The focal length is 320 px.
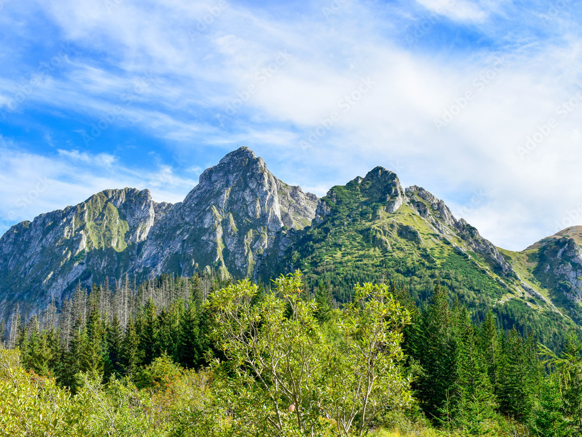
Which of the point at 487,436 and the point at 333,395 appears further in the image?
the point at 487,436

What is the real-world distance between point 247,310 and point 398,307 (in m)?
5.77

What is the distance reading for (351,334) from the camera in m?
12.1

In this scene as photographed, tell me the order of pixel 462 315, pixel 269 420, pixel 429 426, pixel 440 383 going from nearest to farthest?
pixel 269 420, pixel 429 426, pixel 440 383, pixel 462 315

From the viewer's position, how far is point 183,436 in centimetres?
1550

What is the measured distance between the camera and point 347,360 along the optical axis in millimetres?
11995

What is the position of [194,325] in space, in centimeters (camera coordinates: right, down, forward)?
(-2084, 2346, 6837)

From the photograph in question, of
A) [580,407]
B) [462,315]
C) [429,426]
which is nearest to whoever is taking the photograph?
[580,407]

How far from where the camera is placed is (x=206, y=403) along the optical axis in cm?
1390

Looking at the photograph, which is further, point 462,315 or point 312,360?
point 462,315

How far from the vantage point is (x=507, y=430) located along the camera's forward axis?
3449cm

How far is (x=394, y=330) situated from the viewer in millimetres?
12284

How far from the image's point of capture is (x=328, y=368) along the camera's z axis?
503 inches

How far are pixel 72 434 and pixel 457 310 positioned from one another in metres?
77.0

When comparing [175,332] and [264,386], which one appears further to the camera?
[175,332]

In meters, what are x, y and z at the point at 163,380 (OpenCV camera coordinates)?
(-21.29, 27.51, 53.26)

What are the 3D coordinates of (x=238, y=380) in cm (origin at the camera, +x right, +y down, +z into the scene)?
(-206, 642, 1246)

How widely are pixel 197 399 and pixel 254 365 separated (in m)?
19.6

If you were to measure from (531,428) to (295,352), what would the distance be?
35.2 meters

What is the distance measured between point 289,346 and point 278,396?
6.20 feet

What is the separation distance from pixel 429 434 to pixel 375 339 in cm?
3164

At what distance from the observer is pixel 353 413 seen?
11602mm

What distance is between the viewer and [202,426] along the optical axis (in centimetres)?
1405
